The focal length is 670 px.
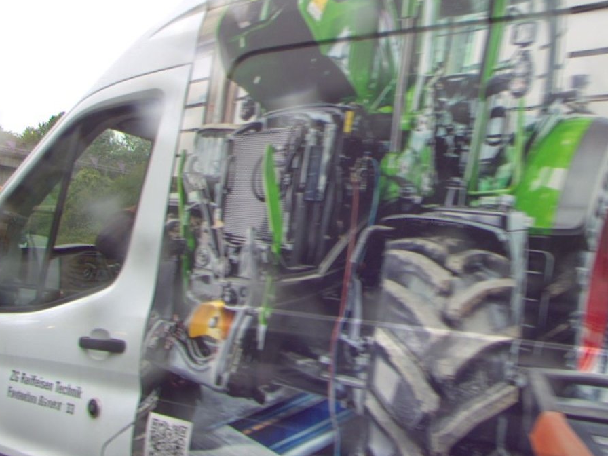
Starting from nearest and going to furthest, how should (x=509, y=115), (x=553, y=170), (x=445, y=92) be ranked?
(x=553, y=170) < (x=509, y=115) < (x=445, y=92)

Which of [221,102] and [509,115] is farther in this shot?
[221,102]

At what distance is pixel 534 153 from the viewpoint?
1.54 meters

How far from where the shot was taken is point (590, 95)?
132 centimetres

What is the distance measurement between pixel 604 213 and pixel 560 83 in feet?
0.89

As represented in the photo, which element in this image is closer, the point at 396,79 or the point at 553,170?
the point at 553,170

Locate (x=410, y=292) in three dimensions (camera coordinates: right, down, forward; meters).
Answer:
(0.23, 0.13, 1.41)

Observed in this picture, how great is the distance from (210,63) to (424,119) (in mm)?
811

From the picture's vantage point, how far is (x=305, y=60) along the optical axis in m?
1.92

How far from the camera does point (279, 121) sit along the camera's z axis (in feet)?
6.36

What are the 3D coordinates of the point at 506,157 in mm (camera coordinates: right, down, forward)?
(422, -143, 1376)

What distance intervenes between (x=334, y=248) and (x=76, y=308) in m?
1.41

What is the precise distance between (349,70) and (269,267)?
1.86 feet

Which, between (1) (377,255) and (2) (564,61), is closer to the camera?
(2) (564,61)

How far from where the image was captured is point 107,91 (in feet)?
8.23

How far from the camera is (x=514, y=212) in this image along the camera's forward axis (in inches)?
51.7

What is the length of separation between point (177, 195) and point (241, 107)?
1.12 ft

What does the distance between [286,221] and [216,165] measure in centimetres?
43

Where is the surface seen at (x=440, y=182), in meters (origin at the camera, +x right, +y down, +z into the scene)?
(0.30, -0.10, 1.45)

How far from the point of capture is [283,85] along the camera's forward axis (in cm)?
197

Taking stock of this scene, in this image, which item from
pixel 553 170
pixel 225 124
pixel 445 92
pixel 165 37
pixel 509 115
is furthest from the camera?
pixel 165 37

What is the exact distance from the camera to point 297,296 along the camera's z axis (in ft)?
5.61

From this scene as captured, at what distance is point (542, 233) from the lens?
128 centimetres
